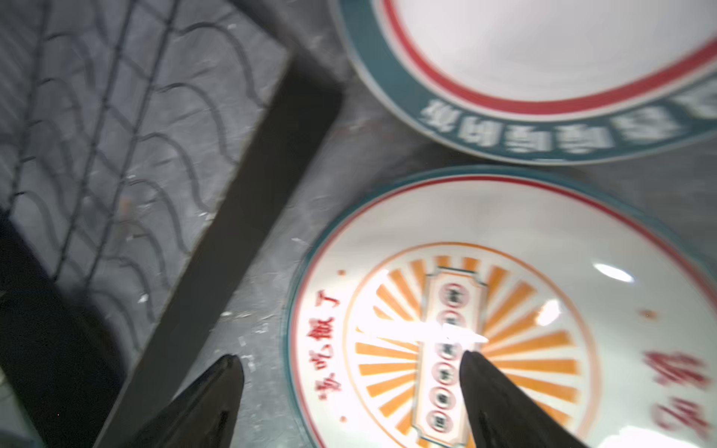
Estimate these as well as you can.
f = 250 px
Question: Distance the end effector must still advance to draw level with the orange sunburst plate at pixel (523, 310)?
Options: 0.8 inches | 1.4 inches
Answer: 1.4 inches

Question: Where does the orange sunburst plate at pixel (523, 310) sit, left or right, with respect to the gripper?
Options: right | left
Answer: right

